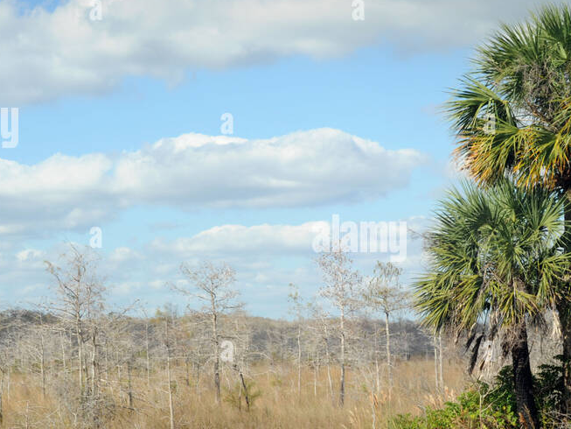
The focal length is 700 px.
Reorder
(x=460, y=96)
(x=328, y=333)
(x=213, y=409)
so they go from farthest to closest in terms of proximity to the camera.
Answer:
(x=328, y=333)
(x=213, y=409)
(x=460, y=96)

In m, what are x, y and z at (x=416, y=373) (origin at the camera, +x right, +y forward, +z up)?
(5.07, 26.43, -6.13)

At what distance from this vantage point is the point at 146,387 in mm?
14355

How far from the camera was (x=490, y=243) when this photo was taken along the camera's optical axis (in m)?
11.5

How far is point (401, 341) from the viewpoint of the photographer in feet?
142

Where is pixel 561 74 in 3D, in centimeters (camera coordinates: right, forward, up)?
(510, 1279, 257)

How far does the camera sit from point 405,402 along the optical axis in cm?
1587

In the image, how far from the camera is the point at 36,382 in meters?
18.9

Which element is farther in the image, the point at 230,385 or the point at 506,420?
the point at 230,385

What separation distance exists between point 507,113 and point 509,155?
0.85 meters

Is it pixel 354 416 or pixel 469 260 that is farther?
pixel 354 416

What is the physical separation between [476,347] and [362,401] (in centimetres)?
709

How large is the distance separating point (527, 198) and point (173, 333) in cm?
1154

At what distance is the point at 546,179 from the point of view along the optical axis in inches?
484

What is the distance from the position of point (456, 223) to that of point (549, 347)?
6.13 meters

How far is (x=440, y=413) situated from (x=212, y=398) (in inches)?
352

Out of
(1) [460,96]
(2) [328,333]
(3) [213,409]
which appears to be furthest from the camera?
(2) [328,333]

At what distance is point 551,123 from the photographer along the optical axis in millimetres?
12579

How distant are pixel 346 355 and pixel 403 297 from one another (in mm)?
2476

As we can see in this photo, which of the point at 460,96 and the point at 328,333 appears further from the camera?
the point at 328,333

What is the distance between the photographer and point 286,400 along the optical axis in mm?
19751

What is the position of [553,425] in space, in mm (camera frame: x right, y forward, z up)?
(4568, 11330, -3588)

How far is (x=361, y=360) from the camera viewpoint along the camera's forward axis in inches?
764
